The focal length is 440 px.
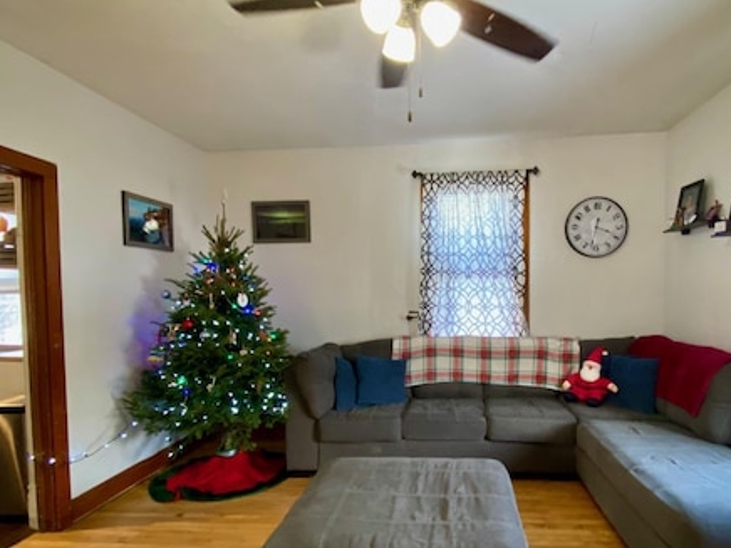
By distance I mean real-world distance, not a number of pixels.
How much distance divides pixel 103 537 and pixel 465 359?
8.41ft

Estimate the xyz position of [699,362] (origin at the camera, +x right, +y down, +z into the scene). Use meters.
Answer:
(2.06, 0.54, 2.39)

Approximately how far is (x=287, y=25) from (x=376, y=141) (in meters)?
1.73

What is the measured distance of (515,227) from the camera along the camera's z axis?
3.73 meters

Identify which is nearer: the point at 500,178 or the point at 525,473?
the point at 525,473

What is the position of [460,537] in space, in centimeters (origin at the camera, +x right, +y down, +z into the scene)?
(32, 88, 136)

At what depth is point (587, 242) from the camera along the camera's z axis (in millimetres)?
3601

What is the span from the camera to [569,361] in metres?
3.30

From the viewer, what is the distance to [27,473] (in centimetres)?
271

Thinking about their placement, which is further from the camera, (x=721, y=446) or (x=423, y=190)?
(x=423, y=190)

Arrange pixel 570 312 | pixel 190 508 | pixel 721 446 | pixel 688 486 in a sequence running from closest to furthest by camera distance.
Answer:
1. pixel 688 486
2. pixel 721 446
3. pixel 190 508
4. pixel 570 312

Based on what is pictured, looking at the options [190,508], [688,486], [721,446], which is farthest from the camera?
[190,508]

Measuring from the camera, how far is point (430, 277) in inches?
152

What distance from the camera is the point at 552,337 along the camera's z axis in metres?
3.54

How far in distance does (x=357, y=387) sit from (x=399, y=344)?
556 millimetres

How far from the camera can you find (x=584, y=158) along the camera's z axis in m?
3.63

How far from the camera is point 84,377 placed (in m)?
2.95

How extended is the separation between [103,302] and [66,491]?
1150 millimetres

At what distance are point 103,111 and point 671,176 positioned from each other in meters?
4.18

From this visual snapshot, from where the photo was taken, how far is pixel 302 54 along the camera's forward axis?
2546 millimetres

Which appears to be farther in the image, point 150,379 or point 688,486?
point 150,379

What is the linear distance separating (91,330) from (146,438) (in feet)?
3.00

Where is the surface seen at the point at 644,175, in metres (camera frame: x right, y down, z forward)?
(2.37, -0.84, 3.50)
